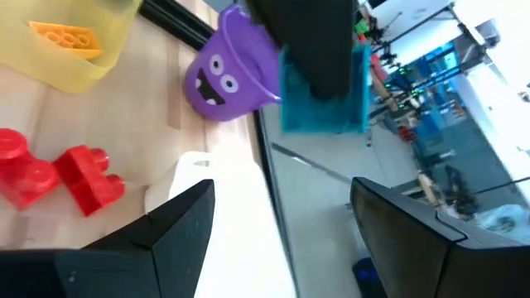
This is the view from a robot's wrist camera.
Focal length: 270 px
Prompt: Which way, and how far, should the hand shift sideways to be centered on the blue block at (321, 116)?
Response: 0.011 metres right

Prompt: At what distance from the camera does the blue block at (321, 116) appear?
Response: 0.103 metres

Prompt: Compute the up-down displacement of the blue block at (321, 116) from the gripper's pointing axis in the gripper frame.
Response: 0.031 metres up

